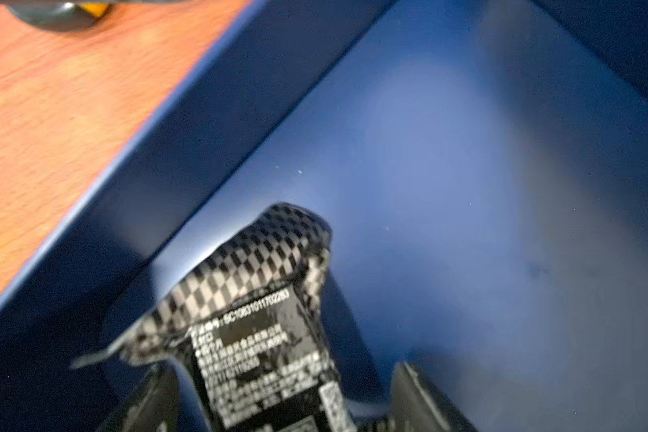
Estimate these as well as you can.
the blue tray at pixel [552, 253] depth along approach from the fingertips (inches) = 0.7
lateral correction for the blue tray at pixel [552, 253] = right
